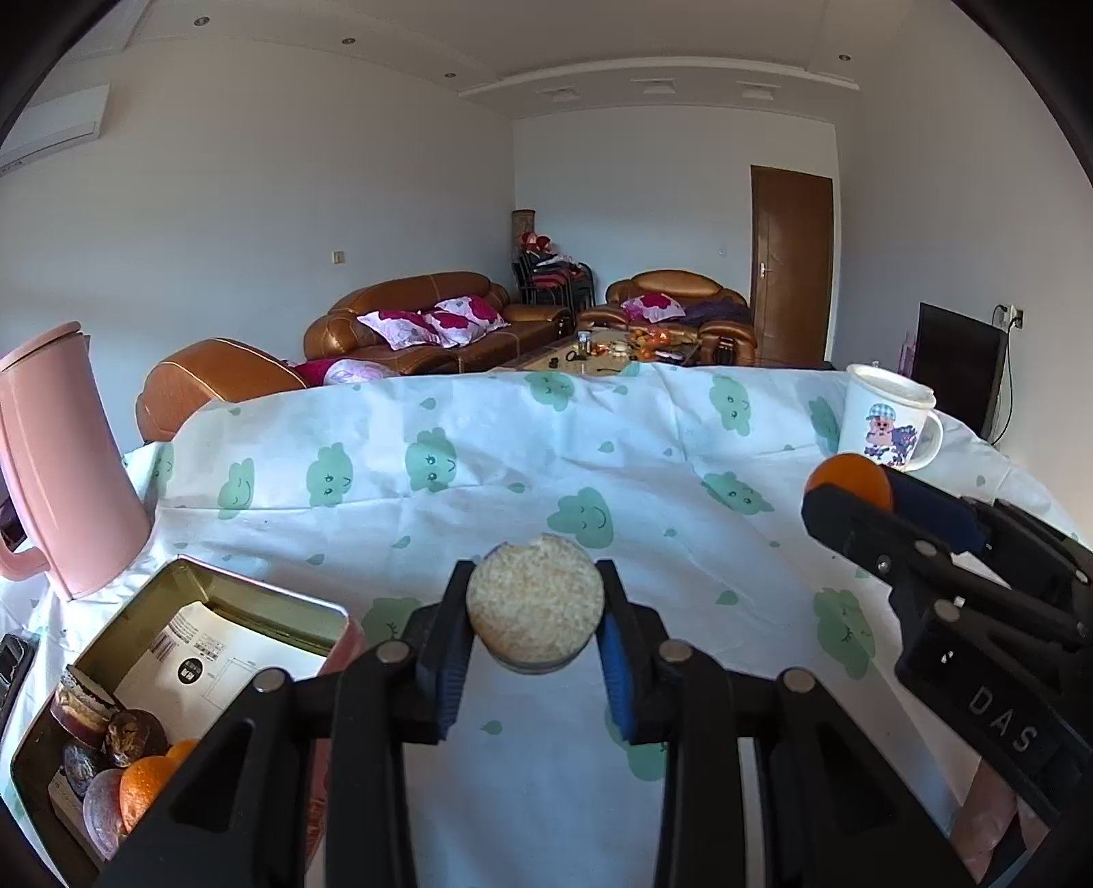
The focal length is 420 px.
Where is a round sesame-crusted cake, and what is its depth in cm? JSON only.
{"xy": [535, 602], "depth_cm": 9.5}
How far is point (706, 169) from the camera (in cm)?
315.8
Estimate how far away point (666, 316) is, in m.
3.197
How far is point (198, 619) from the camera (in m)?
0.184
